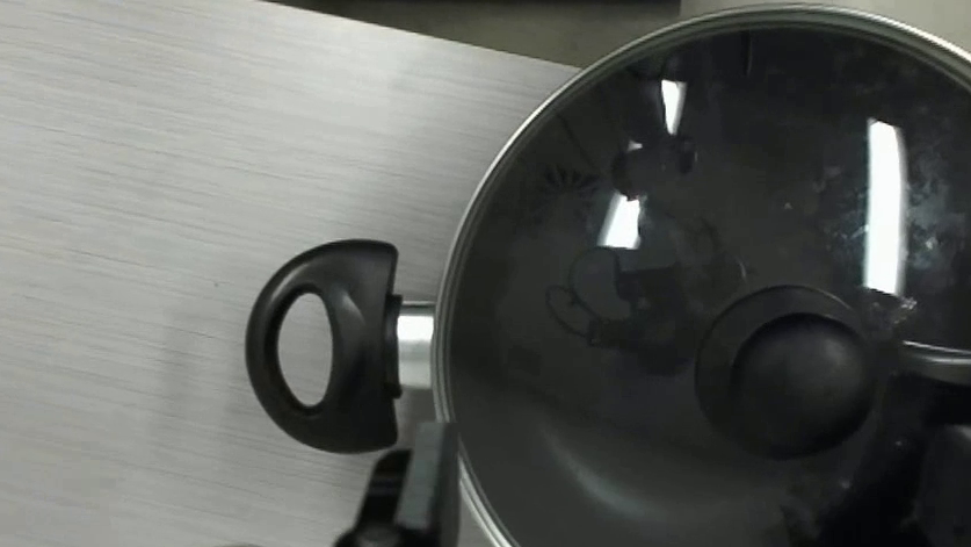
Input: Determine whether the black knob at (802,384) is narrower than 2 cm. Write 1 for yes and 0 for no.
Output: 0
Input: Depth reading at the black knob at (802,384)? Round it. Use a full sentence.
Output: The black knob at (802,384) sits 27 cm from the camera.
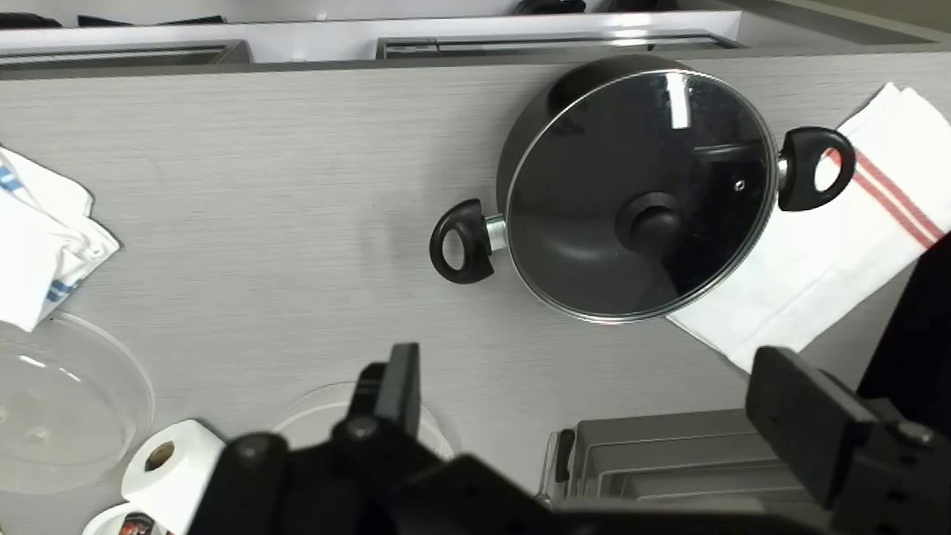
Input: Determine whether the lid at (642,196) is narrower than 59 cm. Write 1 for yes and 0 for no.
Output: 1
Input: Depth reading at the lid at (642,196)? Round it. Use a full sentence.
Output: The lid at (642,196) sits 51 cm from the camera.
